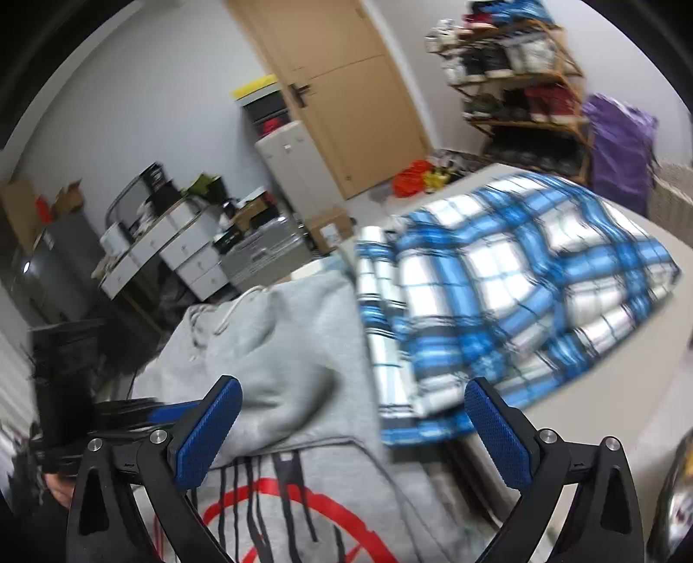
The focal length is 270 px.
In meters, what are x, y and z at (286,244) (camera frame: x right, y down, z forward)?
(-0.340, -0.282, 1.271)

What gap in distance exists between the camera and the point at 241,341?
307 mm

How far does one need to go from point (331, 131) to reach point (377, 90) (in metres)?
0.46

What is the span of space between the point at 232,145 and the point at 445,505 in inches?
75.27

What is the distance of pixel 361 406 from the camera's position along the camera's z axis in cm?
21.0

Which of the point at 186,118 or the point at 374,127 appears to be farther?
the point at 374,127

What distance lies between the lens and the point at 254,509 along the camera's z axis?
16.1cm

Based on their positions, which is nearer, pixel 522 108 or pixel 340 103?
pixel 522 108

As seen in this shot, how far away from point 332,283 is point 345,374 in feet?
0.49

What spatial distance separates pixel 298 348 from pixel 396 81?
2.02 metres

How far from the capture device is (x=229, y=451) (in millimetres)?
202

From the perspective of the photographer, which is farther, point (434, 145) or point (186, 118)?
point (434, 145)

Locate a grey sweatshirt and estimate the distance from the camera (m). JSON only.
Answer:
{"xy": [299, 346], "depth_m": 0.269}

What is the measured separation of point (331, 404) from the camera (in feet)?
0.72

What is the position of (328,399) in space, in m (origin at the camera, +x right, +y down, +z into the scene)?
(-0.023, 0.088, 0.225)

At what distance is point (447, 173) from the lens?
4.248ft

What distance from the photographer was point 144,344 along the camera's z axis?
146.0 centimetres

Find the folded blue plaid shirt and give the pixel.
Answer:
(511, 277)

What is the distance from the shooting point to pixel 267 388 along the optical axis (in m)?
0.23
